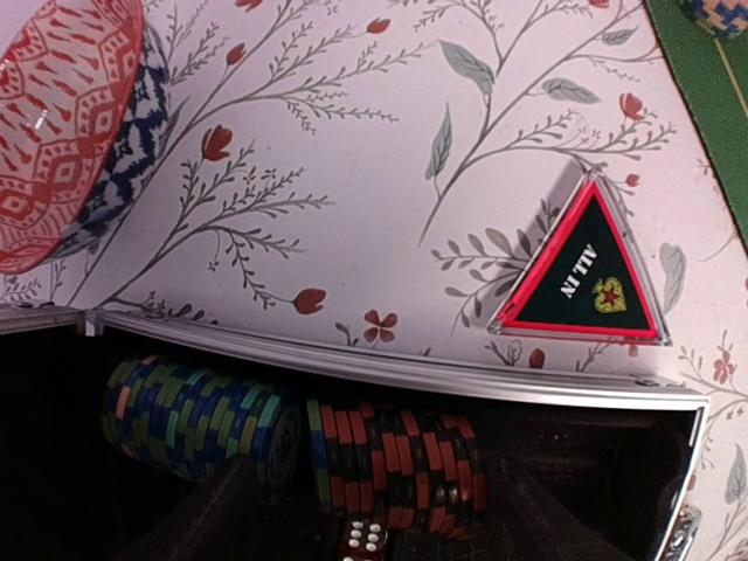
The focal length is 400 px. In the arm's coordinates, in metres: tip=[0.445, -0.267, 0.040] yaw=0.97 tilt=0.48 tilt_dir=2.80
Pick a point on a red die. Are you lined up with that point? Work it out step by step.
Red die: pixel (362, 541)
Going straight down, the gripper lands at: (371, 476)
Offset right in the picture ~ -0.006 m
Offset up in the picture ~ -0.037 m
Picture right, in the arm's axes = (cos(yaw), sin(yaw)) = (cos(0.97), sin(0.97)) = (0.565, 0.825)
Picture up, in the arm's axes = (-sin(yaw), cos(yaw)) = (-0.825, 0.565)
Move = offset right * picture right + offset up * picture up = -0.006 * (0.565, 0.825) + (-0.037) * (-0.825, 0.565) = (0.027, -0.026) m
New position = tip + move = (0.445, -0.267) + (0.027, -0.026) = (0.472, -0.293) m
Length of the move = sqrt(0.027**2 + (-0.026)**2) = 0.037 m
Lined up (within 0.02 m)? 0.037 >= 0.02, so no
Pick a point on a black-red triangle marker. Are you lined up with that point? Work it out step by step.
Black-red triangle marker: pixel (581, 276)
Going straight down, the gripper lands at: (371, 476)
Offset right in the picture ~ 0.066 m
Offset up in the picture ~ 0.052 m
Picture right, in the arm's axes = (cos(yaw), sin(yaw)) = (cos(0.97), sin(0.97)) = (0.565, 0.825)
Picture up, in the arm's axes = (-sin(yaw), cos(yaw)) = (-0.825, 0.565)
Move = offset right * picture right + offset up * picture up = 0.066 * (0.565, 0.825) + 0.052 * (-0.825, 0.565) = (-0.006, 0.084) m
New position = tip + move = (0.445, -0.267) + (-0.006, 0.084) = (0.439, -0.183) m
Length of the move = sqrt((-0.006)**2 + 0.084**2) = 0.084 m
Lined up (within 0.02 m)? 0.084 >= 0.02, so no
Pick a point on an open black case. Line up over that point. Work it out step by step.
Open black case: pixel (385, 380)
Going straight down, the gripper lands at: (371, 476)
Offset right in the picture ~ 0.002 m
Offset up in the picture ~ 0.025 m
Picture right, in the arm's axes = (cos(yaw), sin(yaw)) = (cos(0.97), sin(0.97)) = (0.565, 0.825)
Picture up, in the arm's axes = (-sin(yaw), cos(yaw)) = (-0.825, 0.565)
Move = offset right * picture right + offset up * picture up = 0.002 * (0.565, 0.825) + 0.025 * (-0.825, 0.565) = (-0.019, 0.016) m
New position = tip + move = (0.445, -0.267) + (-0.019, 0.016) = (0.426, -0.251) m
Length of the move = sqrt((-0.019)**2 + 0.016**2) = 0.025 m
Lined up before moving (within 0.02 m)? 0.025 >= 0.02, so no
